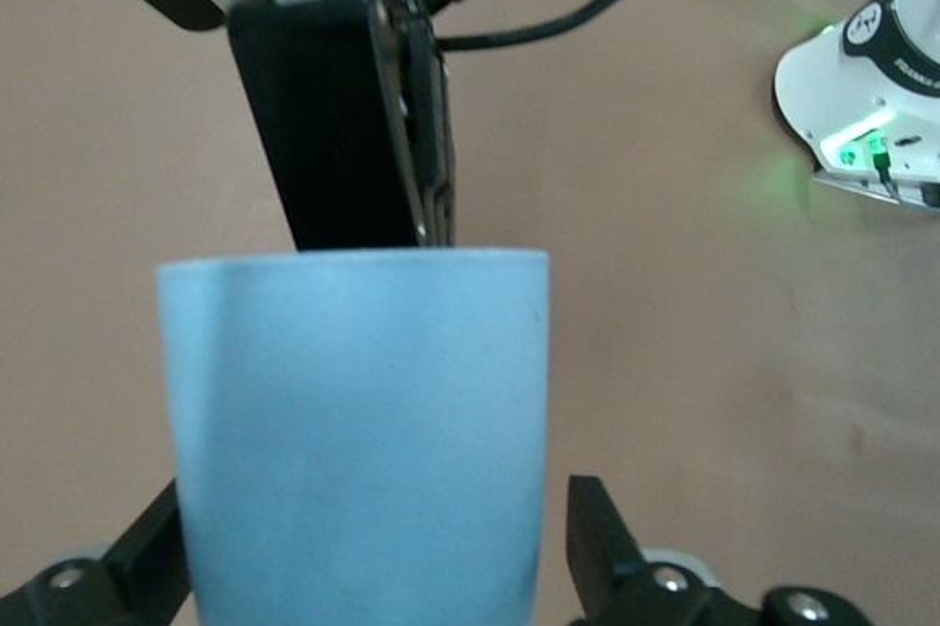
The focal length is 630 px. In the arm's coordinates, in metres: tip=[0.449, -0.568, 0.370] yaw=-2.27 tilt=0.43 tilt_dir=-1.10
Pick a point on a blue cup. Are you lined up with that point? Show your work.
Blue cup: pixel (359, 392)
Spot straight below the gripper: (387, 514)
Offset right in the image ≈ -0.013 m
Offset up in the image ≈ 0.022 m
Image right, in the arm's axes = (cos(yaw), sin(yaw)) = (cos(-2.27), sin(-2.27)) = (-0.644, -0.765)
Image up, in the arm's axes = (-sin(yaw), cos(yaw)) = (0.765, -0.644)
Move = offset right × image right + offset up × image up = -0.013 × (-0.644, -0.765) + 0.022 × (0.765, -0.644) = (0.025, -0.004) m
New position = tip + move = (0.449, -0.568) + (0.025, -0.004) = (0.474, -0.572) m
Distance to move = √(0.025² + (-0.004)²) = 0.025 m
Lined up (within 0.02 m)? 0.025 ≥ 0.02, so no
